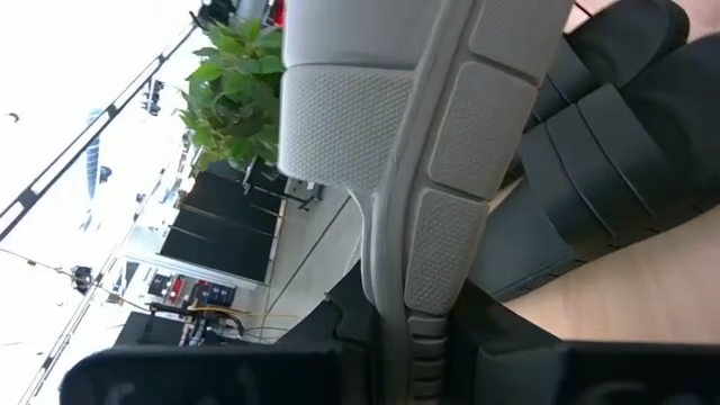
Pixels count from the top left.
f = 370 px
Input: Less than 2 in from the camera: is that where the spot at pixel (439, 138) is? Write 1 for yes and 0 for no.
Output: 0
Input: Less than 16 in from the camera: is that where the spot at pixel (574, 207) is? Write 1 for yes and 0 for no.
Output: 1
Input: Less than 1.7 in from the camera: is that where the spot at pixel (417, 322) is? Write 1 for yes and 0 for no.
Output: 0
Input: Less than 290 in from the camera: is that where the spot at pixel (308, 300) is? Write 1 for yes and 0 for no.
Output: 1
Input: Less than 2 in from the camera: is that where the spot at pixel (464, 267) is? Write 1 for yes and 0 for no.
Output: 0
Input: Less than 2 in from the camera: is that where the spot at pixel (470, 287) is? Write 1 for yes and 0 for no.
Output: 0
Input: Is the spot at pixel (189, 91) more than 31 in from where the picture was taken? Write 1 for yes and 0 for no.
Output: 0
